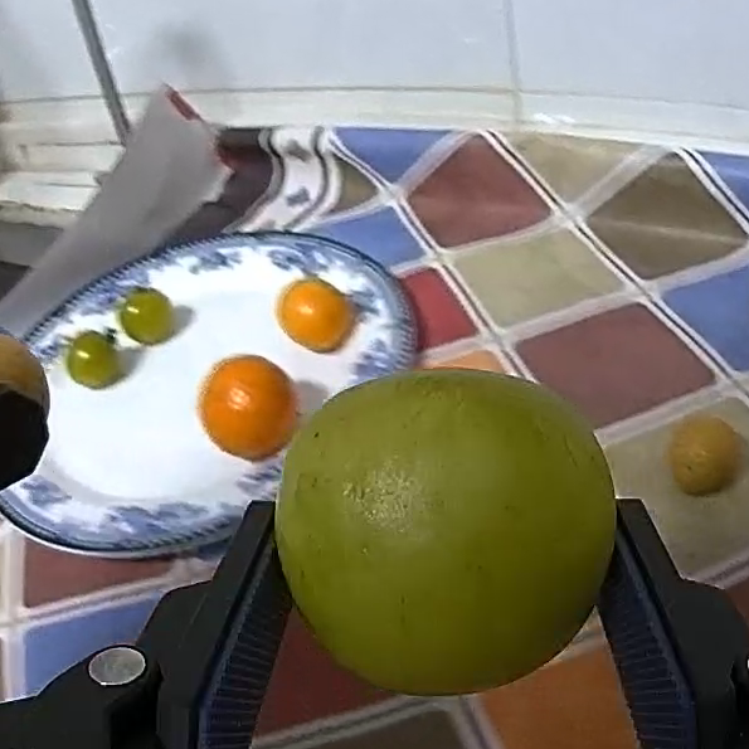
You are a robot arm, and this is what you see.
<question>To carry the large green fruit @ (443, 530) over to the green tomato @ (142, 314), should the arm head toward the right side of the frame? Return JSON.</question>
<answer>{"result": "no"}</answer>
<question>Suppose the green tomato @ (142, 314) and the large green fruit @ (443, 530) switched positions. On which side of the large green fruit @ (443, 530) would the green tomato @ (142, 314) then be, left or right? Return JSON.</question>
<answer>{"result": "right"}</answer>
